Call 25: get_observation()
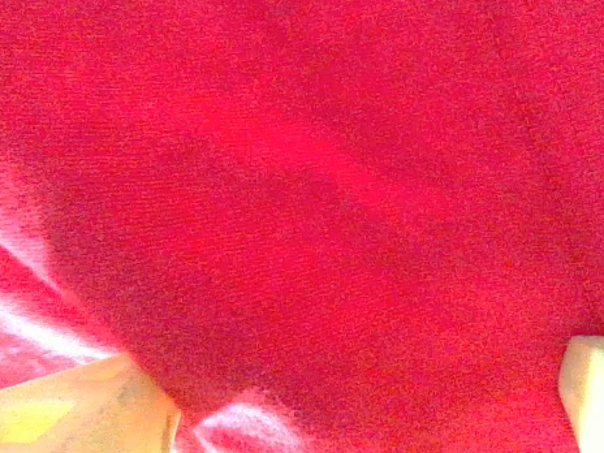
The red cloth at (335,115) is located 4.7 centimeters from the end effector's fingertips.
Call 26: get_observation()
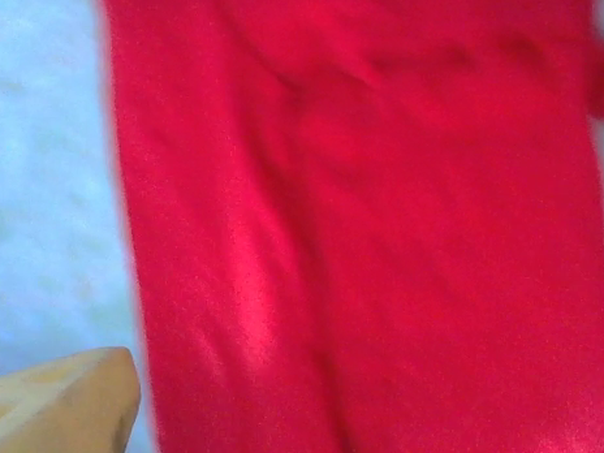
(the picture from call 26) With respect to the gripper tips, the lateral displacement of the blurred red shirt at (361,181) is 0.3 centimeters to the left.
